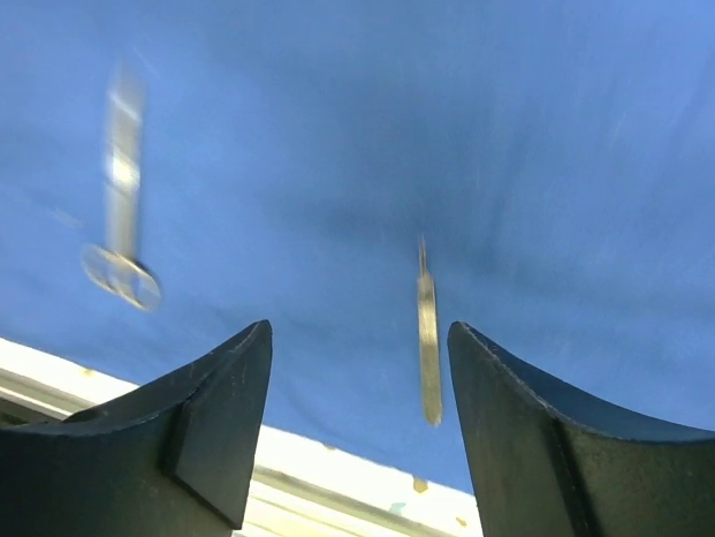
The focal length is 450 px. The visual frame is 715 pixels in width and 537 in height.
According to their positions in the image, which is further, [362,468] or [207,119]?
[362,468]

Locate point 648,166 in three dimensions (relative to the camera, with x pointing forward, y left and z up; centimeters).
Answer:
(18.8, -12.3, 4.3)

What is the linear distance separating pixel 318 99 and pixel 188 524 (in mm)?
187

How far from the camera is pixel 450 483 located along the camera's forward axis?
0.920ft

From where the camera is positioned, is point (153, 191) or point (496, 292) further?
point (153, 191)

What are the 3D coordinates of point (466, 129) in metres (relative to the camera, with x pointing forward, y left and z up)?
(0.203, -0.049, 0.062)

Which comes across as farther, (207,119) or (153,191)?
(153,191)

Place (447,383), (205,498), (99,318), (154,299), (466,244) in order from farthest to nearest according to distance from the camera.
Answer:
1. (99,318)
2. (154,299)
3. (447,383)
4. (466,244)
5. (205,498)

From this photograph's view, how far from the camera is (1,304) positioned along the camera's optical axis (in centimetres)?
32.6

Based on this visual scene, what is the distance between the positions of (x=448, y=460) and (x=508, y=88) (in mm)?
211

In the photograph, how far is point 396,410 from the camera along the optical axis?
0.27m

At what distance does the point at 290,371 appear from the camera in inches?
10.89

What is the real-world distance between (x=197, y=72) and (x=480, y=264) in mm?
171

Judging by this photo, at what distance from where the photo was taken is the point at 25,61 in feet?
0.84

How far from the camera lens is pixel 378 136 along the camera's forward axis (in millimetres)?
215

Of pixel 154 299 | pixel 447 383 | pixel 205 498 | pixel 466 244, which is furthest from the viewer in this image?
pixel 154 299

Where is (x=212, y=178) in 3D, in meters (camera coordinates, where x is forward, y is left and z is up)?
(0.247, 0.078, 0.049)

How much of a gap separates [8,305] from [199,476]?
326mm

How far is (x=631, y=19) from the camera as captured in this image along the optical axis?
0.17 metres

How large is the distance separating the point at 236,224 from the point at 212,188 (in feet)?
0.08

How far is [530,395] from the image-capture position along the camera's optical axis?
8.4cm

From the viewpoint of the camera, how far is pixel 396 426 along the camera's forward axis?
0.27 meters

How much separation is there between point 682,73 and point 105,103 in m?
0.28
